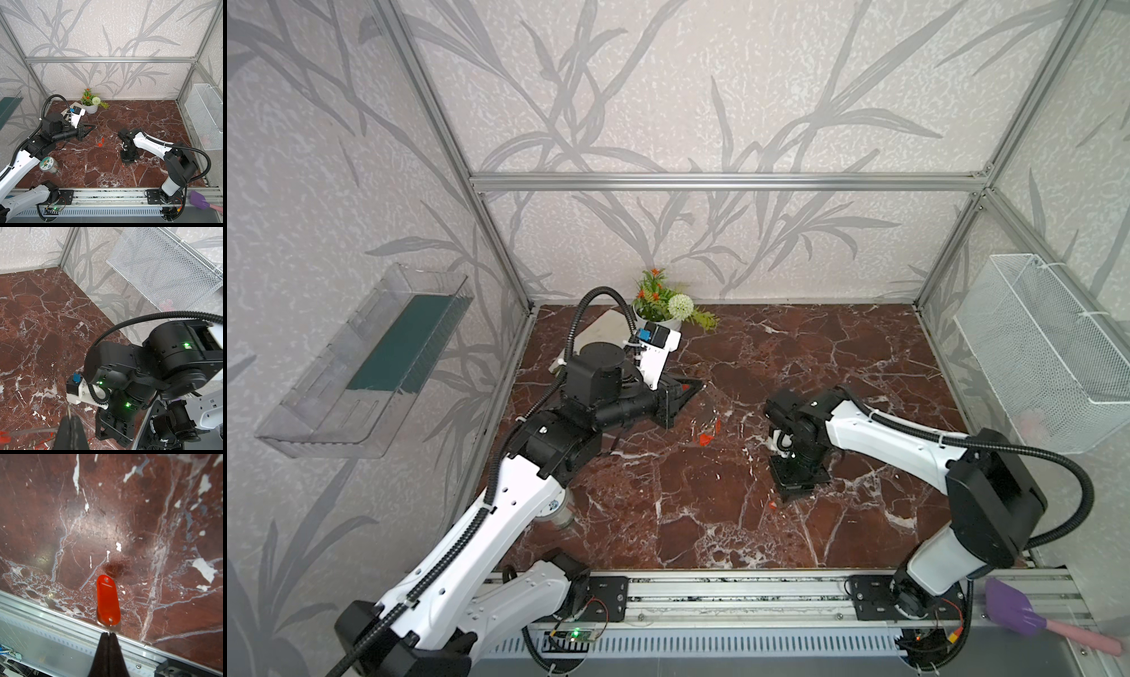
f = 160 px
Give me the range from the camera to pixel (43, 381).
About 41.0 cm from the camera.
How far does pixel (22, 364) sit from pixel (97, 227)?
65.5 cm or so.
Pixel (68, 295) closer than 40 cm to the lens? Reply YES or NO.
NO
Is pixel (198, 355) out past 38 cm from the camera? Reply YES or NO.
NO
